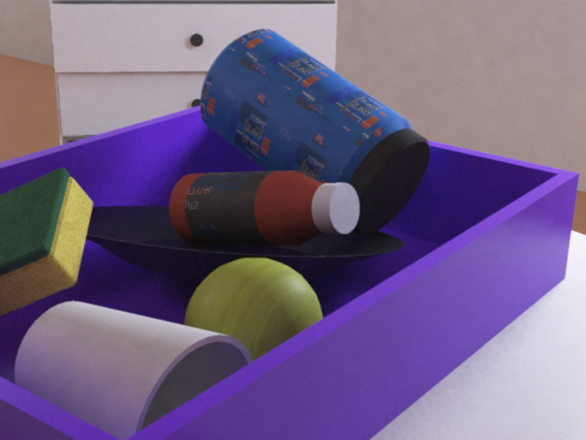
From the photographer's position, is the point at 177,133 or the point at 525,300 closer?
the point at 525,300

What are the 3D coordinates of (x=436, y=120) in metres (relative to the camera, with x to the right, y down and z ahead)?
(0.518, -0.359, 3.457)

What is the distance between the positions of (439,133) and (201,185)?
9.596 ft

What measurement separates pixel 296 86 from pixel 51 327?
259 mm

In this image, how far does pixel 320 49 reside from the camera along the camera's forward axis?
6.759ft

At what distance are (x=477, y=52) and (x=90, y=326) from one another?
301.0 centimetres

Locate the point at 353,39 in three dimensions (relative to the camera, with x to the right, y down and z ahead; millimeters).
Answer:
(228, -674, 3585)

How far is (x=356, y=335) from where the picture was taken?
43.3 centimetres

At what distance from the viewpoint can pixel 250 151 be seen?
0.646m

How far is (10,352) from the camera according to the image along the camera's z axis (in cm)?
53.6

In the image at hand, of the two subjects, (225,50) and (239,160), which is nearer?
(225,50)

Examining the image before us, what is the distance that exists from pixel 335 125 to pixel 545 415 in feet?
0.725

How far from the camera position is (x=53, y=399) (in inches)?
16.34

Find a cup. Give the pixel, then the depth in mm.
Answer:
[121,365], 394 mm

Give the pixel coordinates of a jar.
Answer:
[313,124]

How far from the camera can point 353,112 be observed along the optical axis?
0.608 meters

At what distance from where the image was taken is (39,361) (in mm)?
423

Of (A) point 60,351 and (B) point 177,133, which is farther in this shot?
(B) point 177,133

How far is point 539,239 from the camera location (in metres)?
0.591
